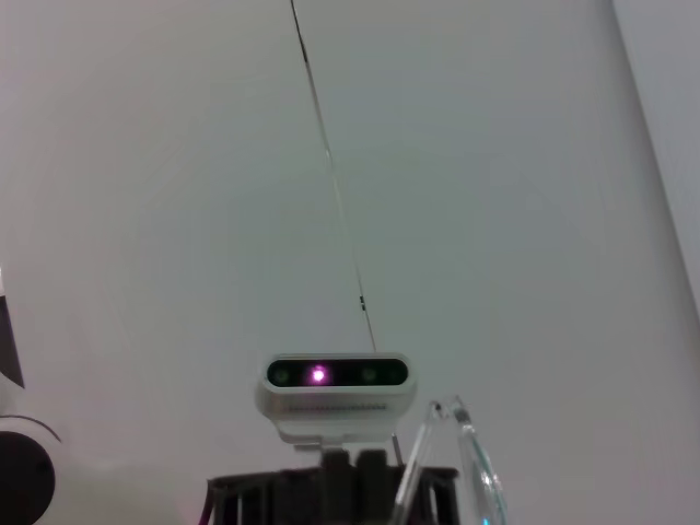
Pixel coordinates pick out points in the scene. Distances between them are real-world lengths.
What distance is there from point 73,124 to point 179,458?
1.276 ft

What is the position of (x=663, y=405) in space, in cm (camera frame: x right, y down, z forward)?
(34.4, 15.9, 75.3)

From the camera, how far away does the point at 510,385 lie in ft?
2.48

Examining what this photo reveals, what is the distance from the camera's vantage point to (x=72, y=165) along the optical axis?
741 millimetres

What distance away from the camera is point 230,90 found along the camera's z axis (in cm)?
74.2

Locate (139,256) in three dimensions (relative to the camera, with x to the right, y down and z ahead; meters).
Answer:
(-0.244, -0.009, 0.743)

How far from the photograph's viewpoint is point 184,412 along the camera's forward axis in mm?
740

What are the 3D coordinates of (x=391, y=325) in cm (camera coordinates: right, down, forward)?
(3.8, 7.0, 75.4)

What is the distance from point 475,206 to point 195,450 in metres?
0.42

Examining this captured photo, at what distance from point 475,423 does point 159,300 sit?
382mm

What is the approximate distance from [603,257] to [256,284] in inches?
15.47

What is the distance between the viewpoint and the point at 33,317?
0.74 m

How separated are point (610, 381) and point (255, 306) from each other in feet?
1.35

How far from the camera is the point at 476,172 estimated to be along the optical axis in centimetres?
75.2

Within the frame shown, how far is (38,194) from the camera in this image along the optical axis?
2.430 feet

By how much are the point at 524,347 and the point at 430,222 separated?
17.8 cm

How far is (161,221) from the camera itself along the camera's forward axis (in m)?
0.74

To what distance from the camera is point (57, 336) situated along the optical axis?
73.7 centimetres
